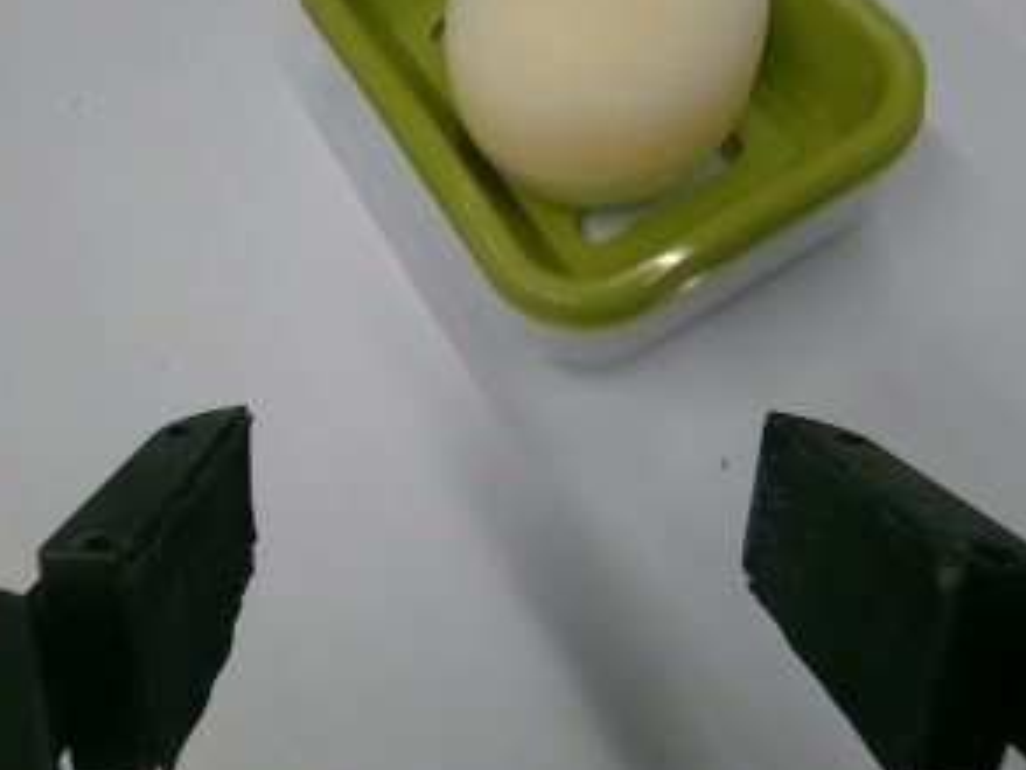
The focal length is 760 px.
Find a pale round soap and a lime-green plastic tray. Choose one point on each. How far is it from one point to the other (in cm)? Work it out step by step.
Pale round soap: at (600, 64), depth ≈ 14.4 cm
Lime-green plastic tray: at (831, 117), depth ≈ 16.1 cm
Offset across the image ≈ 5.4 cm
Depth offset = 16.1 - 14.4 = 1.7 cm
Straight-line distance = sqrt(offset across the image^2 + depth offset^2) = sqrt(5.4^2 + 1.7^2) = 5.7 cm
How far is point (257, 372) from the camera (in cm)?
19.2
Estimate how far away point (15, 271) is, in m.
0.219
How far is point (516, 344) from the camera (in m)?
0.180
